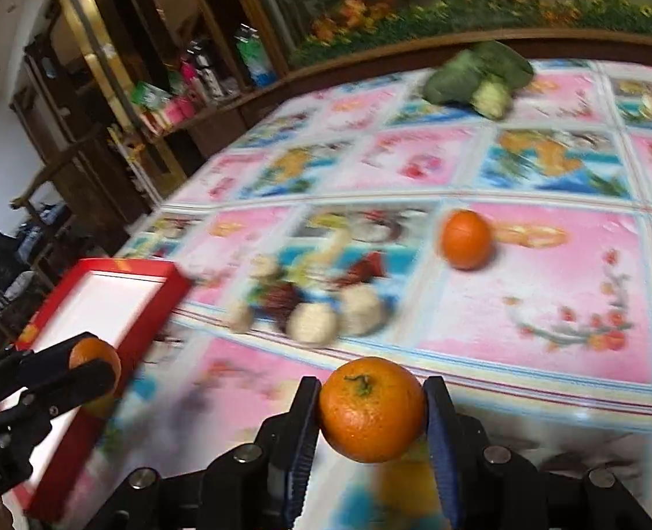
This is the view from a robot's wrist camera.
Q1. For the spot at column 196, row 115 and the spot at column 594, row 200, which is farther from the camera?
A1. spot at column 196, row 115

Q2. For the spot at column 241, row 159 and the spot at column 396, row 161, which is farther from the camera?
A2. spot at column 241, row 159

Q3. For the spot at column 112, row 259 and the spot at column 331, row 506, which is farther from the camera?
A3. spot at column 112, row 259

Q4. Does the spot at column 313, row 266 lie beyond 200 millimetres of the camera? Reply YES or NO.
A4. YES.

